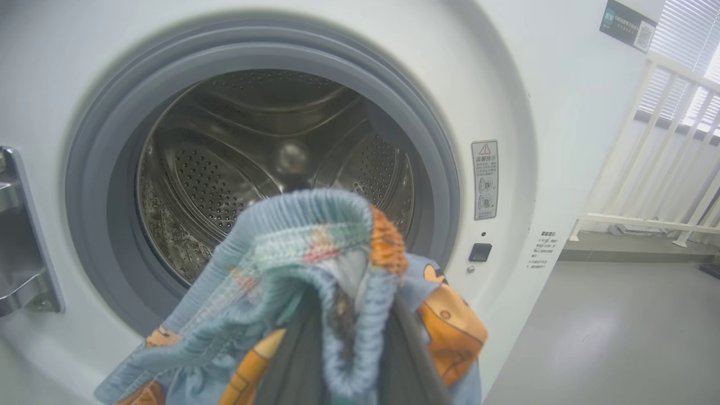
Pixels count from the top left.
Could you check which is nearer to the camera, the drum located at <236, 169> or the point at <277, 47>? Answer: point at <277, 47>
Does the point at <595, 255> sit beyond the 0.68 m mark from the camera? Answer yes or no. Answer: Yes.
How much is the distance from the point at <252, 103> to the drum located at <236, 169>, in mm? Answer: 133
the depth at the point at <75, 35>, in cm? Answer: 15.7
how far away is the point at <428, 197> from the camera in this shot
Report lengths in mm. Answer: 273
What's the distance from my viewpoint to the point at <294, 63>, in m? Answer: 0.199
